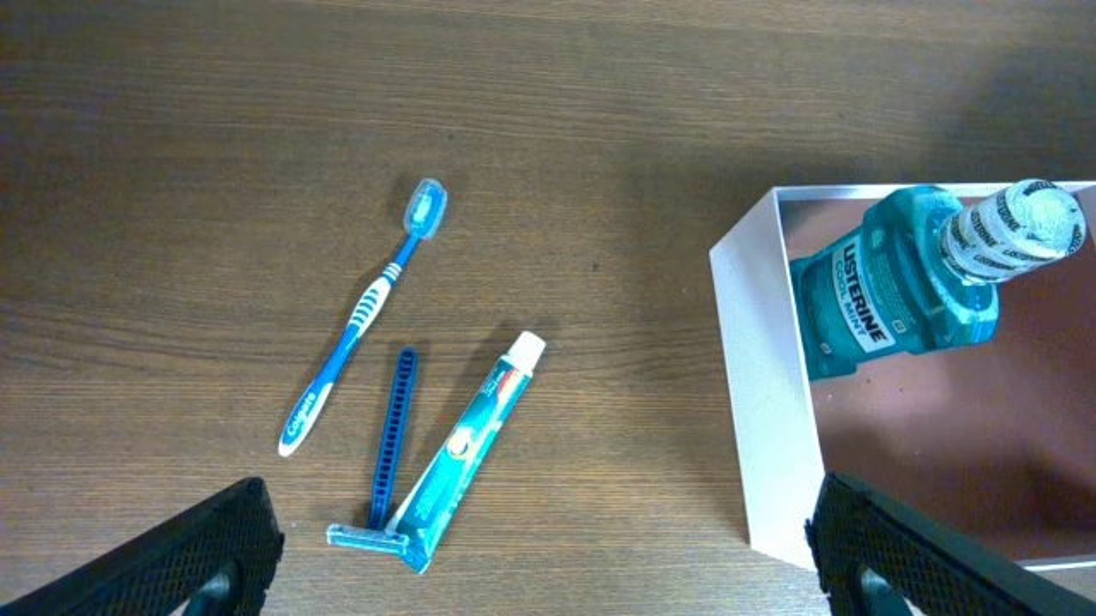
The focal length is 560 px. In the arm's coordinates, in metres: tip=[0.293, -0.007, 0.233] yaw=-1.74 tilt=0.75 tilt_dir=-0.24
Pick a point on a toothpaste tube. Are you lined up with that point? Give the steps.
Toothpaste tube: at (420, 521)
Where the gripper would land, going straight down: (518, 483)
Gap right in the picture ≈ -0.053 m
Gap up in the picture ≈ -0.020 m
Picture right, in the arm's axes = (cos(yaw), sin(yaw)) = (cos(-1.74), sin(-1.74)) = (-0.168, -0.986)
Picture up, in the arm's axes = (-sin(yaw), cos(yaw)) = (0.986, -0.168)
Move = gap right × picture right + gap up × picture up = -0.053 × (-0.168, -0.986) + (-0.020) × (0.986, -0.168) = (-0.011, 0.056) m
Goal = tip + move = (0.293, -0.007) + (-0.011, 0.056) = (0.282, 0.049) m
Distance to move = √((-0.011)² + 0.056²) = 0.057 m
Lined up (within 0.02 m)? 0.057 ≥ 0.02, so no
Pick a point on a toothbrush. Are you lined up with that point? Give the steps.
Toothbrush: at (423, 214)
Where the gripper would land, going straight down: (518, 483)
Gap right in the picture ≈ -0.064 m
Gap up in the picture ≈ 0.161 m
Picture right, in the arm's axes = (cos(yaw), sin(yaw)) = (cos(-1.74), sin(-1.74)) = (-0.168, -0.986)
Picture up, in the arm's axes = (-sin(yaw), cos(yaw)) = (0.986, -0.168)
Move = gap right × picture right + gap up × picture up = -0.064 × (-0.168, -0.986) + 0.161 × (0.986, -0.168) = (0.169, 0.036) m
Goal = tip + move = (0.293, -0.007) + (0.169, 0.036) = (0.462, 0.029) m
Distance to move = √(0.169² + 0.036²) = 0.173 m
Lined up (within 0.02 m)? 0.173 ≥ 0.02, so no
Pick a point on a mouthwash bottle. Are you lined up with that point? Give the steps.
Mouthwash bottle: at (896, 290)
Where the gripper would land, going straight down: (518, 483)
Gap right in the picture ≈ 0.165 m
Gap up in the picture ≈ 0.086 m
Picture right, in the arm's axes = (cos(yaw), sin(yaw)) = (cos(-1.74), sin(-1.74)) = (-0.168, -0.986)
Picture up, in the arm's axes = (-sin(yaw), cos(yaw)) = (0.986, -0.168)
Move = gap right × picture right + gap up × picture up = 0.165 × (-0.168, -0.986) + 0.086 × (0.986, -0.168) = (0.057, -0.177) m
Goal = tip + move = (0.293, -0.007) + (0.057, -0.177) = (0.350, -0.184) m
Distance to move = √(0.057² + (-0.177)²) = 0.186 m
Lined up (within 0.02 m)? 0.186 ≥ 0.02, so no
